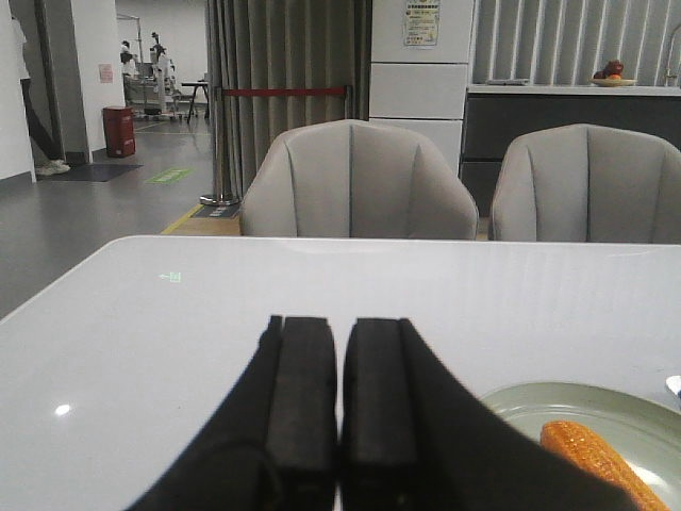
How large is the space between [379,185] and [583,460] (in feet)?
2.822

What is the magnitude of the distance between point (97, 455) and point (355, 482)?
1.255 ft

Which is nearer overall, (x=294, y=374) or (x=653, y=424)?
(x=294, y=374)

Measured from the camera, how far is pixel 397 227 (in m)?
1.142

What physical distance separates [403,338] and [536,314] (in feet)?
1.851

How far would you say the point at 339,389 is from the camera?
0.905 ft

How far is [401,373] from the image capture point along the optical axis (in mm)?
94

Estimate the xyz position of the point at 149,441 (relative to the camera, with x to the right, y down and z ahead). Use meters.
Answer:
(-0.146, 0.160, 0.401)

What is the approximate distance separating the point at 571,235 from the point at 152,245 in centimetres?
87.8

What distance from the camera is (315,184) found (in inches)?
44.76

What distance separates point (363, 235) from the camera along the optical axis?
3.821ft

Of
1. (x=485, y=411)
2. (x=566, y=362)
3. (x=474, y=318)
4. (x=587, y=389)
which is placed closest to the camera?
(x=485, y=411)

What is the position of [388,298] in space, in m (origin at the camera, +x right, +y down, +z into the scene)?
(0.060, 0.084, 0.658)

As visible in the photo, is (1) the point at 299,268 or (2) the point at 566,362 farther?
(1) the point at 299,268

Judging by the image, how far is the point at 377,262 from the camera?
78.3 cm

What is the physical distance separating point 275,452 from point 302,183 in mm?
1063

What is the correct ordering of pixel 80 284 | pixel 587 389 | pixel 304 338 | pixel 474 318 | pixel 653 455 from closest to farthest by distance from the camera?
pixel 304 338
pixel 653 455
pixel 587 389
pixel 474 318
pixel 80 284

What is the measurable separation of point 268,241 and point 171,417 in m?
0.462

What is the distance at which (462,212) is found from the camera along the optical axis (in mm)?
1064

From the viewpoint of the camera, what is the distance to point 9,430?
41.2 cm

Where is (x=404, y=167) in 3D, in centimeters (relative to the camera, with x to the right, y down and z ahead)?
(13.9, -14.0, 113.7)

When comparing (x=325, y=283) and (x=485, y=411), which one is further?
(x=325, y=283)

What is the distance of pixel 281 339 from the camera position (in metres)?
0.102
